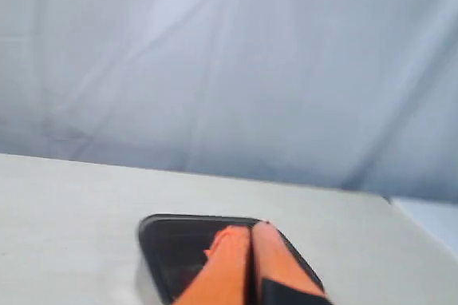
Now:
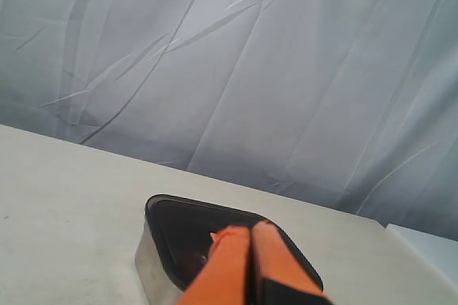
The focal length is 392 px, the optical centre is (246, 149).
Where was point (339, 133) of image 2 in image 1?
[334, 114]
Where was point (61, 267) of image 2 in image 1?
[61, 302]
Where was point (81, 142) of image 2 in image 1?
[72, 158]
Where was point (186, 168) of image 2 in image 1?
[184, 168]
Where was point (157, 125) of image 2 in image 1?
[148, 130]
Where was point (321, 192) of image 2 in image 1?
[322, 173]
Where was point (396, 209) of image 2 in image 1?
[400, 181]
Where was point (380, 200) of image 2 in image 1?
[383, 174]
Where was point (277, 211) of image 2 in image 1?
[278, 202]
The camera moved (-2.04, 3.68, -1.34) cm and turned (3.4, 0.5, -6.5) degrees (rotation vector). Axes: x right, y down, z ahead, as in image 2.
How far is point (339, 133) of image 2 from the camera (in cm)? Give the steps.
Same point in image 1: (334, 114)
Lens distortion: small
Without the rotation = (334, 114) rotated by (-3.4, -0.5, 6.5) degrees = (332, 147)
Shift in y = 147 - 133 = 14 px
Pixels from centre = 147 - 149 = -2 px
Depth = (focal length * move down - pixels from centre * move ahead) / shift = (392 * 3.68 - (-2) * (-1.34)) / 14 = (1442.56 - 2.68) / 14 = 1439.88 / 14 = 102.8 cm
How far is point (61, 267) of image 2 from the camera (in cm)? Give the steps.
Same point in image 1: (61, 302)
Lens distortion: small
Without the rotation = (61, 302) rotated by (-3.4, -0.5, 6.5) degrees = (34, 307)
Shift in y = 307 - 267 = 40 px
Pixels from centre = 307 - 149 = 158 px
Depth = (focal length * move down - pixels from centre * move ahead) / shift = (392 * 3.68 - 158 * (-1.34)) / 40 = (1442.56 - (-211.72)) / 40 = 1654.28 / 40 = 41.4 cm
